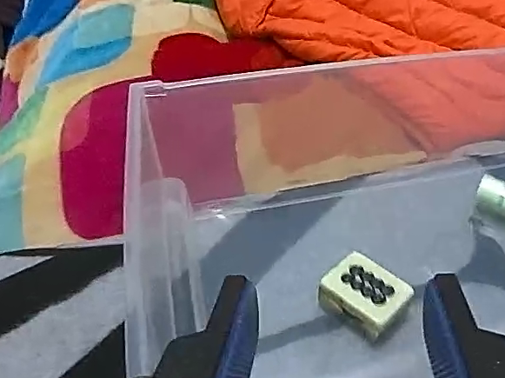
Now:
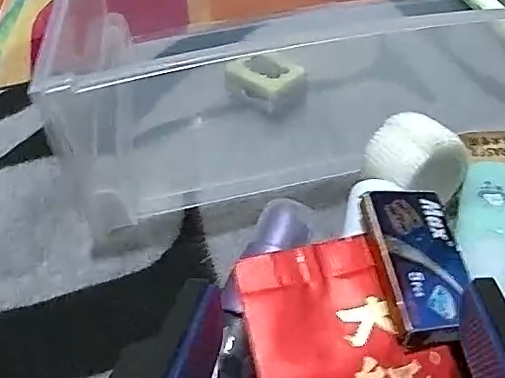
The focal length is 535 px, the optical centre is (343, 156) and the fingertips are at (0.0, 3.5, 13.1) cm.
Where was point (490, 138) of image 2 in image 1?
out of view
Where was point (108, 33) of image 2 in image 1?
[169, 213]
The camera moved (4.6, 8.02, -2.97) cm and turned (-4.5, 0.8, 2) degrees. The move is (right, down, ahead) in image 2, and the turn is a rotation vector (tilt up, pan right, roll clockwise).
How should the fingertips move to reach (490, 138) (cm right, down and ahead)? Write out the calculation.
Same point in image 1: out of view, so can't triangulate
Depth ≈ 22.8 cm
Right of the camera = (x - centre x) · depth / focal length = (490 - 343) · 22.8 / 535 = 6.3 cm
Down from the camera = (y - centre y) · depth / focal length = (138 - 156) · 22.8 / 535 = -0.8 cm
From the fingertips = (right, down, depth) - fingertips = (6.3, -0.8, 22.8) - (0.0, 3.5, 13.1) = (6.3, -4.3, 9.7) cm
Between the fingers? no
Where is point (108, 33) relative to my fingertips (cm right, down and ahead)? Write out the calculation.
Same point in image 1: (169, 213)
Lens distortion: too large to triangulate
Depth ≈ 27.9 cm
Right of the camera ≈ -13.4 cm
Down from the camera ≈ -7.0 cm
From the fingertips = (right, down, depth) - fingertips = (-13.4, -7.0, 27.9) - (0.0, 3.5, 13.1) = (-13.4, -10.5, 14.8) cm
Between the fingers? no
